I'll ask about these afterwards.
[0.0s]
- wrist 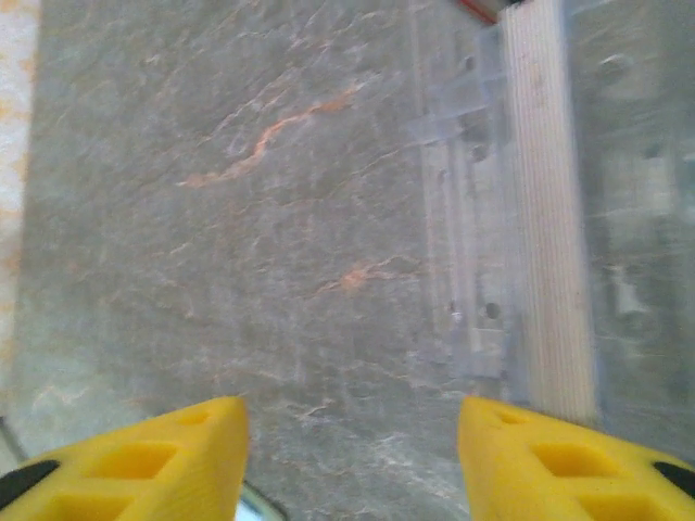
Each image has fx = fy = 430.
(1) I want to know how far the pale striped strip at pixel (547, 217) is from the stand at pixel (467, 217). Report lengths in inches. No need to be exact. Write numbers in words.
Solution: four inches
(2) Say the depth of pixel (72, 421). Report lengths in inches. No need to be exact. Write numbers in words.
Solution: eighteen inches
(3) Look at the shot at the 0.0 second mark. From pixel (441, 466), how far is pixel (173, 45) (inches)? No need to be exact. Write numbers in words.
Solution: fourteen inches
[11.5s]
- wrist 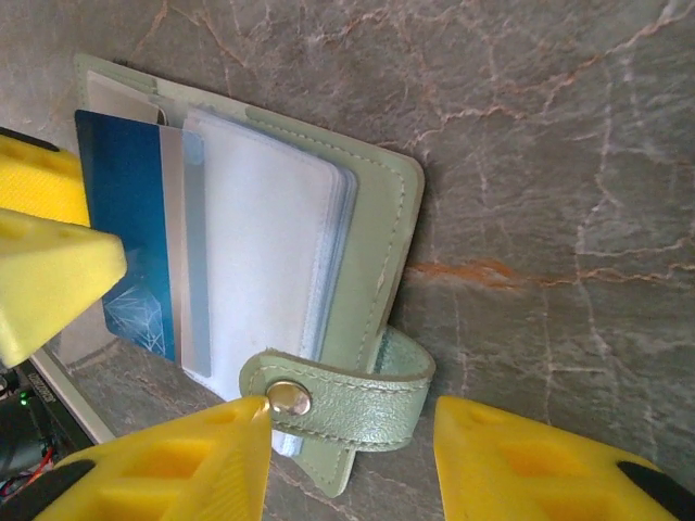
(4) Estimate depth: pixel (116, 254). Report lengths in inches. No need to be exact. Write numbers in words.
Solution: five inches
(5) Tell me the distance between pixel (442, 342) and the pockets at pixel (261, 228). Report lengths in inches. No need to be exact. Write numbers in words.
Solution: two inches
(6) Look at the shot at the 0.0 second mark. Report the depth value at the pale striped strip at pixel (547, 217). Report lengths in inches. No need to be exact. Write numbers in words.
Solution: three inches
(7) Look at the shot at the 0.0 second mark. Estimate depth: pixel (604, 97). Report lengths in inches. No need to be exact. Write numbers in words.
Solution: six inches
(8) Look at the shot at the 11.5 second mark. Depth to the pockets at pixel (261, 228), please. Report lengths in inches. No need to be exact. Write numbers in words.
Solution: four inches
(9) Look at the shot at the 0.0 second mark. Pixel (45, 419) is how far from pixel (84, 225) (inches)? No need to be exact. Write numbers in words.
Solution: ten inches
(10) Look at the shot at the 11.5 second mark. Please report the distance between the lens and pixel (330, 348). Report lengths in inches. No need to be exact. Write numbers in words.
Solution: four inches
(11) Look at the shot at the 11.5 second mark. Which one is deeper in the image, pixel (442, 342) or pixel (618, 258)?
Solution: pixel (442, 342)
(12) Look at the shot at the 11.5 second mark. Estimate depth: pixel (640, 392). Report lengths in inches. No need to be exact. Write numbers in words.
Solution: three inches
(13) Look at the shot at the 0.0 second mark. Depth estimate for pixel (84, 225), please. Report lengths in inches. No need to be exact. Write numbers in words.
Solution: seventeen inches
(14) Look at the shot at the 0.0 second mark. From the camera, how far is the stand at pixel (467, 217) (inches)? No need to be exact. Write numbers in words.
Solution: eight inches
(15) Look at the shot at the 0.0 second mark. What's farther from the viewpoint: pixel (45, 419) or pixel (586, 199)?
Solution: pixel (45, 419)
